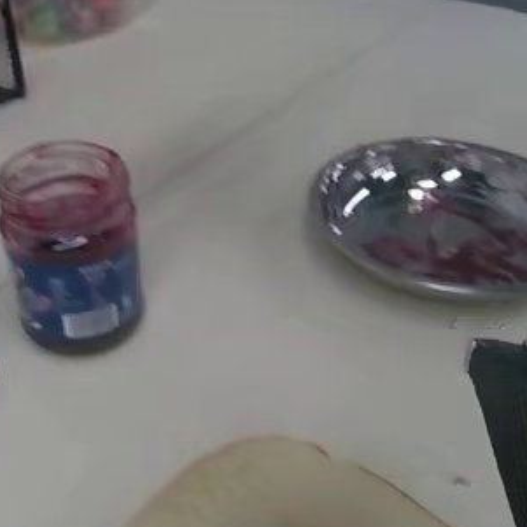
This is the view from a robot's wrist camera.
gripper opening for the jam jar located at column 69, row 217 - 5.2 centimetres
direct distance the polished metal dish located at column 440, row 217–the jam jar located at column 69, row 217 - 20.5 centimetres
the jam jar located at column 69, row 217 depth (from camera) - 27.0 centimetres
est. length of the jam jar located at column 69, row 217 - 9.0 centimetres
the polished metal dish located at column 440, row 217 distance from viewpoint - 36.4 centimetres
